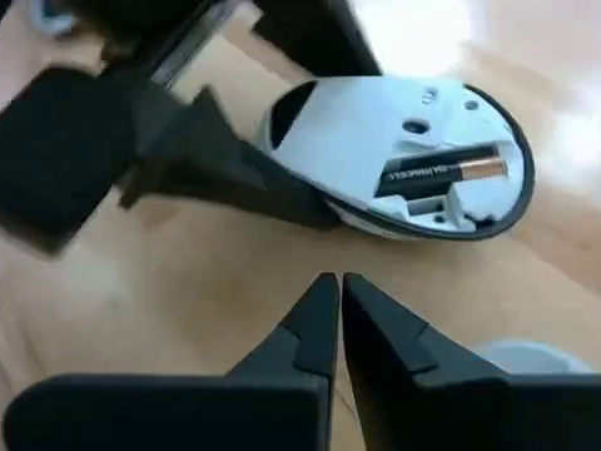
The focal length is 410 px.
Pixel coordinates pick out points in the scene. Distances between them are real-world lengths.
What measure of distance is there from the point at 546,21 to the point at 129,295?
28.1cm

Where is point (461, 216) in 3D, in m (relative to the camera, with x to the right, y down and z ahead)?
(0.060, -0.003, 0.149)

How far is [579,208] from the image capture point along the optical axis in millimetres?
180

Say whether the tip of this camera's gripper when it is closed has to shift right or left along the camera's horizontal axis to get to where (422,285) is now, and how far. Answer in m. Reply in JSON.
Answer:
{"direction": "right", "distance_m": 0.039}

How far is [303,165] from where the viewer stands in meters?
0.165

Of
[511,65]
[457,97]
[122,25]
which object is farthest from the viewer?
[511,65]

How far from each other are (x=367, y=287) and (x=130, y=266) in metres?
0.140

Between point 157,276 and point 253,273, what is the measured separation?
4.6 centimetres

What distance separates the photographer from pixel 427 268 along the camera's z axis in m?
0.177

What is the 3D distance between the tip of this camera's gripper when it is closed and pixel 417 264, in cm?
7.9

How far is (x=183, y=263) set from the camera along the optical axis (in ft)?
0.633

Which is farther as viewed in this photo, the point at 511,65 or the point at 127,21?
the point at 511,65

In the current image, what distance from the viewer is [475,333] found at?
0.528 feet

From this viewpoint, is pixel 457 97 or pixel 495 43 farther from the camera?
pixel 495 43

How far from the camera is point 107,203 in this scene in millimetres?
218

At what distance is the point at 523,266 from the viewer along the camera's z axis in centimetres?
17.2

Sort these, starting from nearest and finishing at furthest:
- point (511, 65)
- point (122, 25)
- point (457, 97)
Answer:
point (122, 25) < point (457, 97) < point (511, 65)

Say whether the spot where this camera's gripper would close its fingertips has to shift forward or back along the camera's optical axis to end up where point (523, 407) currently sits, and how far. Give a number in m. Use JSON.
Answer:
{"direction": "back", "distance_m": 0.075}

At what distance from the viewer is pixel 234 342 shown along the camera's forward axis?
6.74 inches

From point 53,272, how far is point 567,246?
239mm

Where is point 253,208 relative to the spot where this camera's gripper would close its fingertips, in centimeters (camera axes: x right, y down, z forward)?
(-3.1, -2.5, 4.8)

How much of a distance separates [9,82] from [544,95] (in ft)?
1.108

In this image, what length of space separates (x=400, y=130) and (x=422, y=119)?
11 mm

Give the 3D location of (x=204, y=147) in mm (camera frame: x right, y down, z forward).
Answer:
(-32, -26, 135)

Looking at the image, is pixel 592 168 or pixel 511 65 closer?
pixel 592 168

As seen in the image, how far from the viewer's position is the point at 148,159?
0.401 ft

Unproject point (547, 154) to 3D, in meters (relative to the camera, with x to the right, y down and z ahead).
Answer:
(0.121, -0.035, 0.195)
